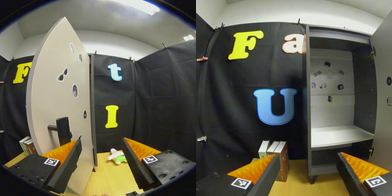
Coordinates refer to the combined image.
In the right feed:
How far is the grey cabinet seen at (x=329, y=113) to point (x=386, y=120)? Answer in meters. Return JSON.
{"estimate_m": 0.411}
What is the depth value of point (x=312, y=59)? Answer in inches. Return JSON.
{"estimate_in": 30.3}
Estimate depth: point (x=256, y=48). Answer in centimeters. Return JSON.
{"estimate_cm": 83.9}
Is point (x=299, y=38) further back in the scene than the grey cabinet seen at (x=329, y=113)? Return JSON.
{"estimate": true}
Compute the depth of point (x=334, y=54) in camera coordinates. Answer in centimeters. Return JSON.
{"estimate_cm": 77.1}
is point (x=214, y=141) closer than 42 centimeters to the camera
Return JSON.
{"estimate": false}
